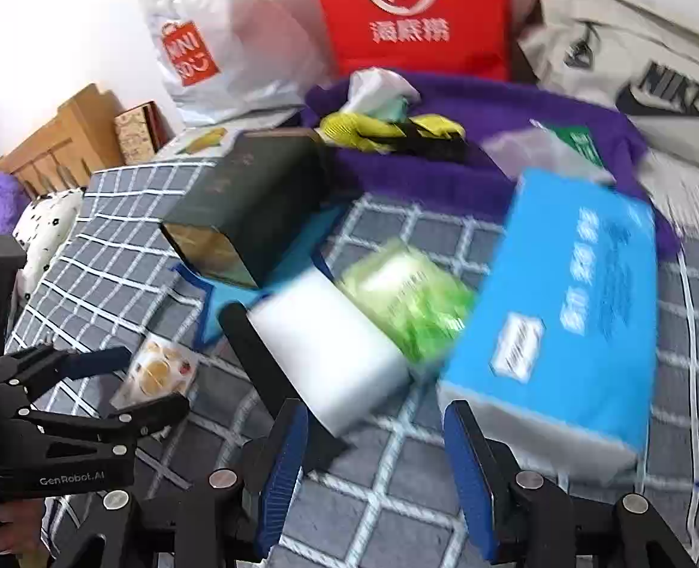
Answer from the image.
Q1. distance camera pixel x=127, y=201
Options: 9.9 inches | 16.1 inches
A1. 16.1 inches

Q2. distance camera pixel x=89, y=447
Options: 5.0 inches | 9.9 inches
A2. 5.0 inches

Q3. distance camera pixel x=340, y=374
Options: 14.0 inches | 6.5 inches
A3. 6.5 inches

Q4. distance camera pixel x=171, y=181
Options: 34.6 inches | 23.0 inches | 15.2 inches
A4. 15.2 inches

